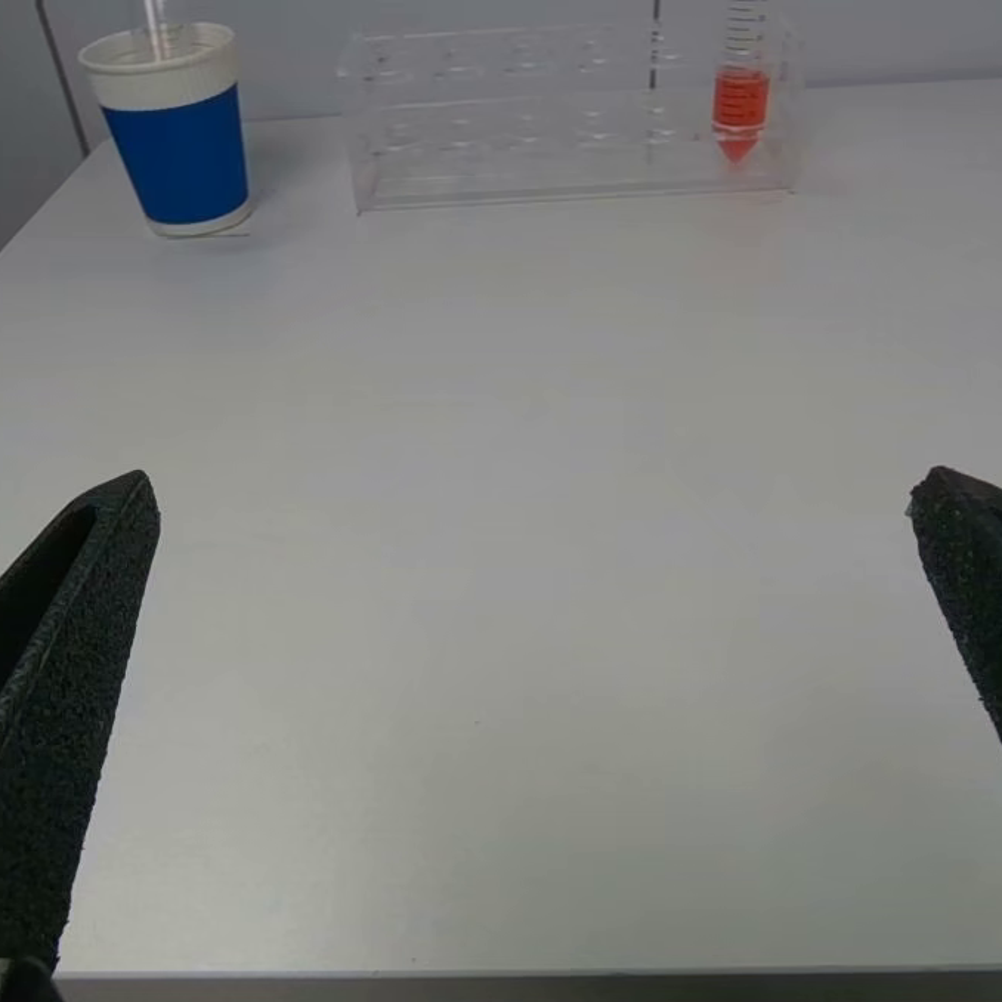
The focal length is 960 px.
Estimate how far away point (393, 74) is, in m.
0.650
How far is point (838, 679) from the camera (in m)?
0.260
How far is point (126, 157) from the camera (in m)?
0.503
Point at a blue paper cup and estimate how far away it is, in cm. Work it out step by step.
Pixel: (163, 76)
Edges: (116, 140), (239, 123)
Span in the image = √((239 − 116)² + (140 − 123)²) = 124 px
True span ≈ 6.3 cm
Distance = focal length × true span ÷ span in the image = 960 × 6.3 ÷ 124 = 48.8 cm
